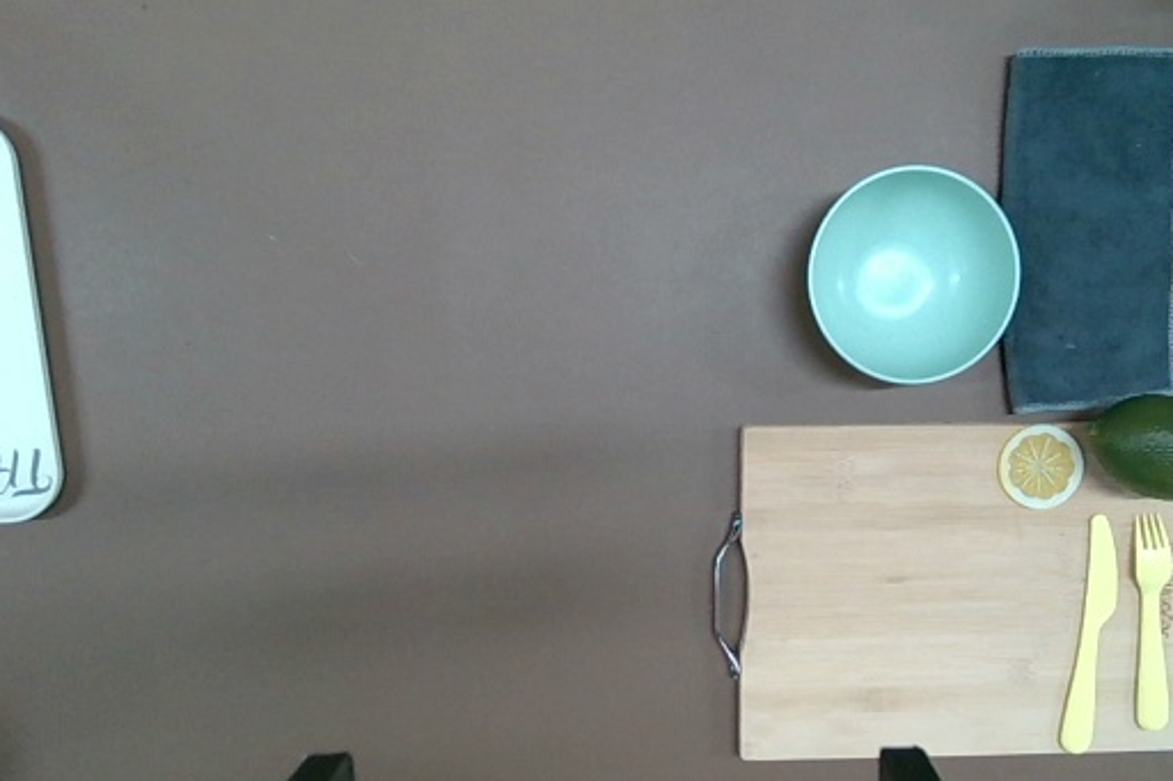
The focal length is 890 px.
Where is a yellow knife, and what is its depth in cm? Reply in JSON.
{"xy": [1087, 635], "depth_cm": 62.2}
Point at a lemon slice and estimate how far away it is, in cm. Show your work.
Location: (1041, 468)
Edge pixels: (1041, 424), (1041, 507)
Size in pixels = 507 - 424 = 83 px
True size ≈ 5.7 cm
Distance = focal length · true size / size in pixels = 890 · 5.7 / 83 = 61.1 cm
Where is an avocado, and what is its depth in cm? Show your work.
Location: (1160, 445)
Edge pixels: (1160, 395), (1160, 498)
Size in pixels = 498 - 395 = 103 px
True size ≈ 6.6 cm
Distance = focal length · true size / size in pixels = 890 · 6.6 / 103 = 57.0 cm
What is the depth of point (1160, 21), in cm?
58.2
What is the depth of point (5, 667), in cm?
60.2
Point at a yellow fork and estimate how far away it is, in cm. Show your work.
Location: (1153, 621)
Edge pixels: (1152, 514), (1152, 731)
Size in pixels = 731 - 514 = 217 px
True size ≈ 15.9 cm
Distance = focal length · true size / size in pixels = 890 · 15.9 / 217 = 65.2 cm
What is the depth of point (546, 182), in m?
0.578
